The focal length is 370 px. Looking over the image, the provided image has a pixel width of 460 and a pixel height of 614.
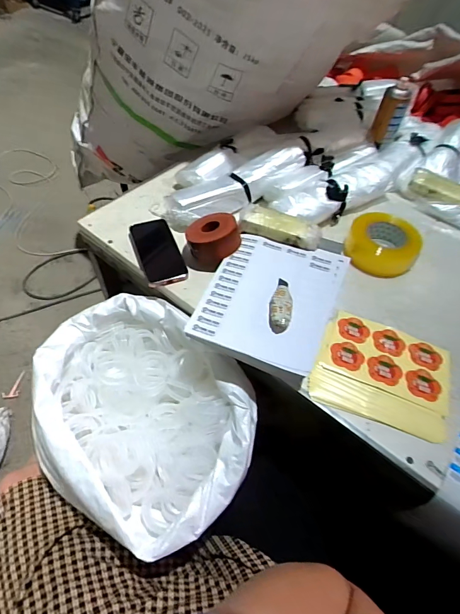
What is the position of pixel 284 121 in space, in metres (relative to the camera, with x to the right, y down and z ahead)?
(0.153, -0.518, 1.033)

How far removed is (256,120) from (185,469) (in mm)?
844

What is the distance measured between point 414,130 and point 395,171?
7.73 inches

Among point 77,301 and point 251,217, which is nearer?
point 251,217

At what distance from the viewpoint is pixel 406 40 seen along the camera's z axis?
1678 millimetres

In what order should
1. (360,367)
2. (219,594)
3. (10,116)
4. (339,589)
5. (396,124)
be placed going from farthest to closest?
(10,116)
(396,124)
(360,367)
(219,594)
(339,589)

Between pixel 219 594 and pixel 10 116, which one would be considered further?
pixel 10 116

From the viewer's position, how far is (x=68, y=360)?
636 millimetres

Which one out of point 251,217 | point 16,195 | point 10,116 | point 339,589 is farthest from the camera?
point 10,116

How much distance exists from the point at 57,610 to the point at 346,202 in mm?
841

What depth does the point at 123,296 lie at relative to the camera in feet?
2.23

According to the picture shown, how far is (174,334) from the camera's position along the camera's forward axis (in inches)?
26.76

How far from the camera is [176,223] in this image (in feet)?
2.50

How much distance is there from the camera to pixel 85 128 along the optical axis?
3.726 ft

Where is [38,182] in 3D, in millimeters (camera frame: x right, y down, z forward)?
(-906, -590, 1748)

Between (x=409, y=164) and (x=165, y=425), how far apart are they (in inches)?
31.79

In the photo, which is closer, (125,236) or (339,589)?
(339,589)

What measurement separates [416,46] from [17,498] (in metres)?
2.15

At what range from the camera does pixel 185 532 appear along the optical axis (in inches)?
19.89

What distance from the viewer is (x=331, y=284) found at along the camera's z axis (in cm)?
65.9

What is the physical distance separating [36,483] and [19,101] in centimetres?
235.9

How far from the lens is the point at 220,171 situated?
0.84 meters

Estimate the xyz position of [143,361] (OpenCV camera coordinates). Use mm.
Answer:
(-160, 101, 682)
